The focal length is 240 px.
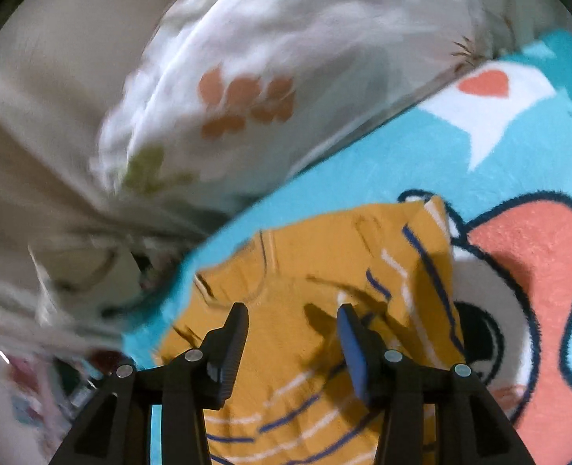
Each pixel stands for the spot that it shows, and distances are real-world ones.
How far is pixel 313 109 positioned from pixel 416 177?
0.329ft

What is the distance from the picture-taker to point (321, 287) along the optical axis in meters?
0.197

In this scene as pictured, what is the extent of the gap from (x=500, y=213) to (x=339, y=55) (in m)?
0.161

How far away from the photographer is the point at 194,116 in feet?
0.540

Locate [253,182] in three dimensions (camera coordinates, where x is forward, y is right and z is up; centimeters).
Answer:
(26.1, -3.5, 5.5)

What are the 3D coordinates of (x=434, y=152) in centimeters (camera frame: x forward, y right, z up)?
(16.7, 12.3, 6.9)

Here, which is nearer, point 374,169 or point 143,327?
point 374,169

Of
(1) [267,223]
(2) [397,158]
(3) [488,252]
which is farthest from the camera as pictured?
(1) [267,223]

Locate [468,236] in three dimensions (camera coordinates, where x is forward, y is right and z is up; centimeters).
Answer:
(13.8, 13.0, -0.1)

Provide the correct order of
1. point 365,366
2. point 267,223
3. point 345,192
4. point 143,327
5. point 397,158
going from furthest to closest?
point 143,327, point 267,223, point 345,192, point 397,158, point 365,366

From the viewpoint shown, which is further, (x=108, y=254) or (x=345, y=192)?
(x=108, y=254)

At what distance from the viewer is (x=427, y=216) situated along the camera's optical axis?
134 millimetres

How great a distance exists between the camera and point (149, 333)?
1.424 feet

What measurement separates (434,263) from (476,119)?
0.139 meters

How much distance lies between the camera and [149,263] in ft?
1.192

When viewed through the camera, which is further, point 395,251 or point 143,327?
point 143,327

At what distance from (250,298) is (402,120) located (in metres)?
0.237

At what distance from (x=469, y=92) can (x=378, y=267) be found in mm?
189

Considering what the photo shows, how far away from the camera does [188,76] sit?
14.1 centimetres

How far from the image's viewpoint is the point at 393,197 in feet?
0.605

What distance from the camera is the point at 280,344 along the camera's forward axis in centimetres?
20.1

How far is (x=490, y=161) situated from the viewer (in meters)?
0.132

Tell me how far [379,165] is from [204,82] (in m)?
0.160
